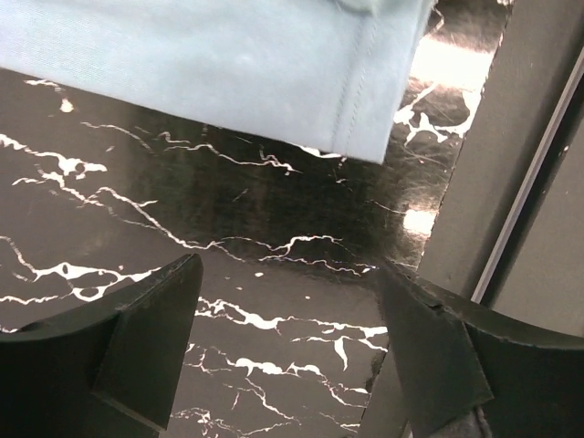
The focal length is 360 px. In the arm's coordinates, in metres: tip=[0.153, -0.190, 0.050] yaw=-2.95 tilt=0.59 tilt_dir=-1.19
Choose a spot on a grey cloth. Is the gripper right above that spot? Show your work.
Grey cloth: pixel (308, 73)
Going straight down, the gripper lands at: (299, 236)
Offset right in the image ≈ 0.004 m
Offset up in the image ≈ 0.081 m
Image right, in the arm's axes = (cos(yaw), sin(yaw)) = (cos(-2.95), sin(-2.95)) = (-0.982, -0.190)
Image up, in the arm's axes = (-sin(yaw), cos(yaw)) = (0.190, -0.982)
Move = offset right * image right + offset up * image up = 0.004 * (-0.982, -0.190) + 0.081 * (0.190, -0.982) = (0.011, -0.080) m
Goal = tip + move = (0.153, -0.190) + (0.011, -0.080) = (0.164, -0.270) m
Distance to move = sqrt(0.011^2 + (-0.080)^2) = 0.081 m
Lined up (within 0.02 m)? 0.081 >= 0.02, so no
